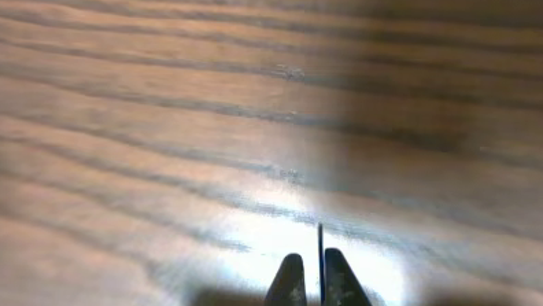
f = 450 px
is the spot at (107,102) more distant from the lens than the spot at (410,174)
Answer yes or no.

yes

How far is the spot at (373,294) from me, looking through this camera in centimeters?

about 12.9 centimetres

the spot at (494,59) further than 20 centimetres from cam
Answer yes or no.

no

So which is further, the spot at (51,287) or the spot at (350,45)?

the spot at (51,287)

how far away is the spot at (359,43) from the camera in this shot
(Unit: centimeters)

about 11.9 centimetres

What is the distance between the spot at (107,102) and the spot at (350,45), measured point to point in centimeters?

about 7.8 centimetres

